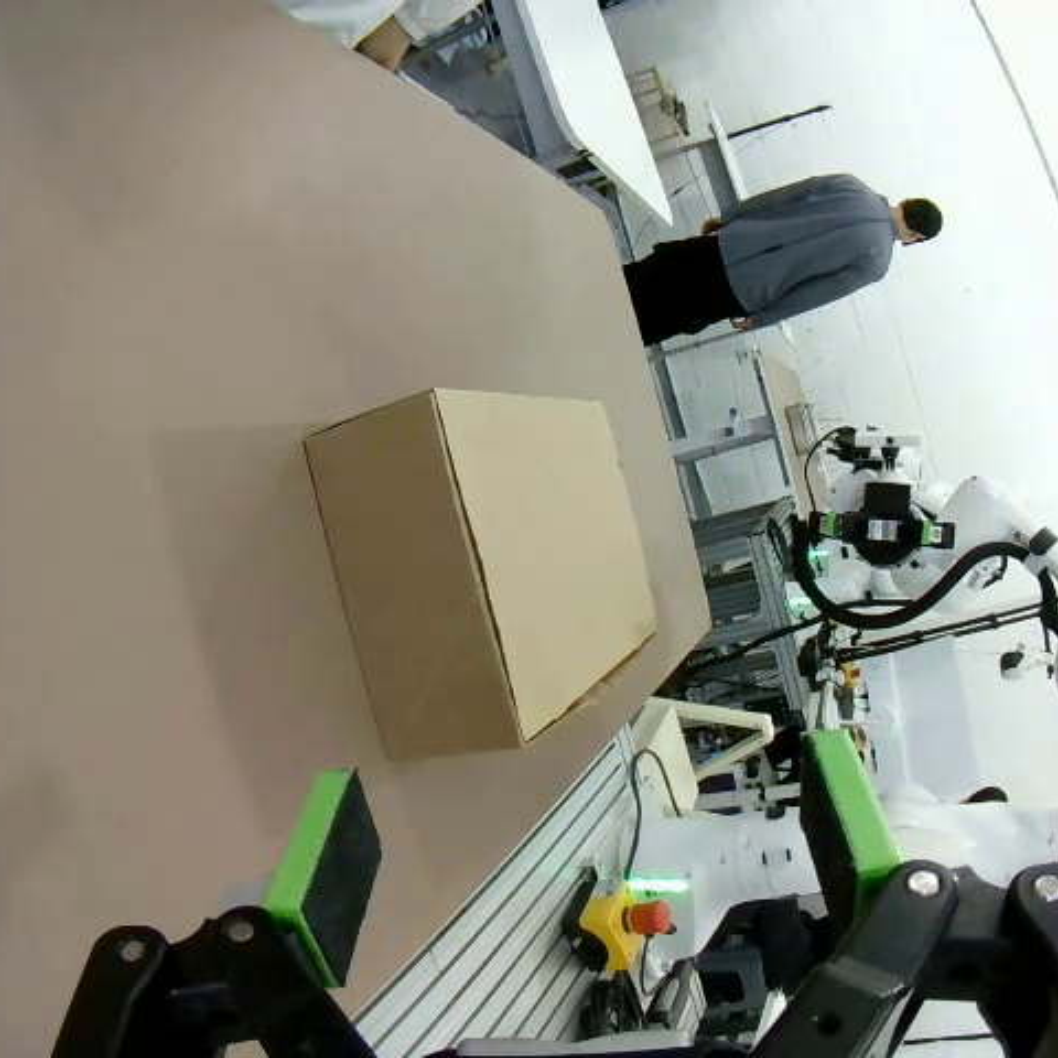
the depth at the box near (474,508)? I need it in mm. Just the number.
402
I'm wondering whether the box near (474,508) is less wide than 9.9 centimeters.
No
